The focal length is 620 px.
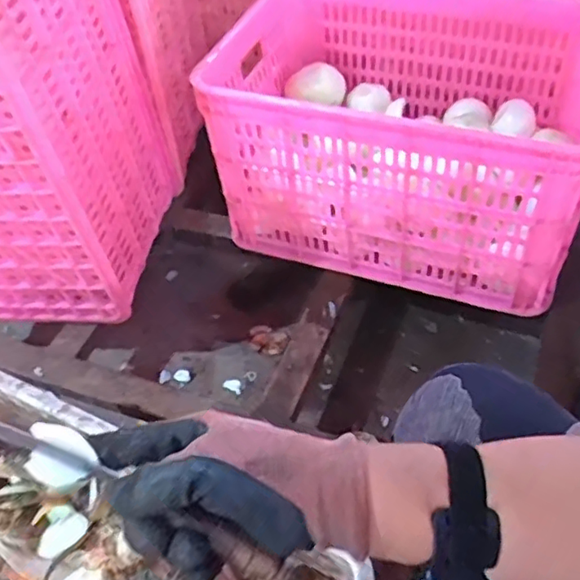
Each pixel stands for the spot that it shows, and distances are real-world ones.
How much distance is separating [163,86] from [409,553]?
0.82 metres

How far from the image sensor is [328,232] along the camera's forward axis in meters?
0.93

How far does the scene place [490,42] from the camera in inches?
38.98

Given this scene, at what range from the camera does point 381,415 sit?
3.092 feet

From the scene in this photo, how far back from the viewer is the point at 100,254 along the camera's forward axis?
2.691ft

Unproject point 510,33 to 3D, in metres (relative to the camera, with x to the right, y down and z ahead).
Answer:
(0.338, -0.393, 0.962)

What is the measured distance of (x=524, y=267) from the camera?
2.823ft

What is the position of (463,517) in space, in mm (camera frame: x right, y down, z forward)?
(91, 120, 317)

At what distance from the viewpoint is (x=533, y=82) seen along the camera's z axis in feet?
3.48

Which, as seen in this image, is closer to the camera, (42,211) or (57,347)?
(42,211)

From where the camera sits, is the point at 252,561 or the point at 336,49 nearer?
the point at 252,561

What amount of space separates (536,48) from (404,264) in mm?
441

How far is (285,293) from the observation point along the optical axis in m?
1.15

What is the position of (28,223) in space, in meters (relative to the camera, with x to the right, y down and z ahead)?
(-0.321, -0.080, 0.786)

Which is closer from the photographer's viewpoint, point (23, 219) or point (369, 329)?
point (23, 219)

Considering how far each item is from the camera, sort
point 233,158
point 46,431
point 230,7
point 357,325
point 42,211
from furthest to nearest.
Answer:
point 230,7 > point 357,325 > point 233,158 > point 42,211 > point 46,431

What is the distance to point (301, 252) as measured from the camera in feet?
3.25

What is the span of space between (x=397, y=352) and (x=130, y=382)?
0.43 m

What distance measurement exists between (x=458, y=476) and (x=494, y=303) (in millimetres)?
630

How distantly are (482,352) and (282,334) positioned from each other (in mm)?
342

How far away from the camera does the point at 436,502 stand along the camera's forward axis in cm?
32.0

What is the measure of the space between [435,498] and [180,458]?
5.39 inches

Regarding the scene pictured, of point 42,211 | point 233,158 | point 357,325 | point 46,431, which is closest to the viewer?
point 46,431
